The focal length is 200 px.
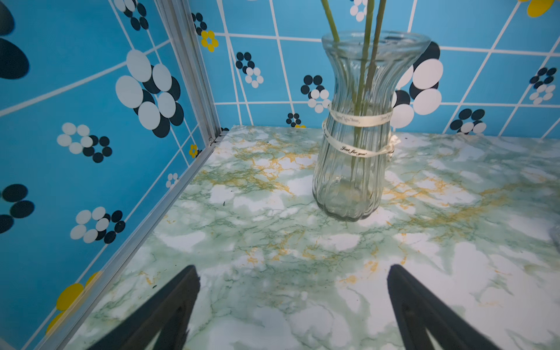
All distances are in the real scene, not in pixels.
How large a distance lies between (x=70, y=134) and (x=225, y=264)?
24.7 cm

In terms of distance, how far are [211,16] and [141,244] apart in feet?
1.37

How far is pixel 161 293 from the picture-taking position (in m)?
0.07

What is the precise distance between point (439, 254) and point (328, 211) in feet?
0.47

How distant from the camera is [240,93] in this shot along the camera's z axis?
48.2 cm

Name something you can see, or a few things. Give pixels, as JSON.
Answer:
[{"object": "clear glass vase", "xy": [355, 142]}]

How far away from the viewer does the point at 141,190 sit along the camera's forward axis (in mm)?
338

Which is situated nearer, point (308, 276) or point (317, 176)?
point (308, 276)

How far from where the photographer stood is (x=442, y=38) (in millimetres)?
371

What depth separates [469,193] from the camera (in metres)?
0.32

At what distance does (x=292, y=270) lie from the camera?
0.772ft

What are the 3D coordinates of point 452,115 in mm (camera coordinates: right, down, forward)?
(373, -103, 447)

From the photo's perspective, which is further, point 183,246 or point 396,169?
point 396,169

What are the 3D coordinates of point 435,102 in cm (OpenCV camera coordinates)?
(32.5, -12.9, 43.6)

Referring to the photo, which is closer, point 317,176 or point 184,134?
point 317,176

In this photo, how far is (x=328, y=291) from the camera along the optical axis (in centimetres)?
21.8

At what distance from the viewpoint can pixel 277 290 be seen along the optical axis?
21.9cm

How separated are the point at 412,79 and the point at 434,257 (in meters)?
0.34
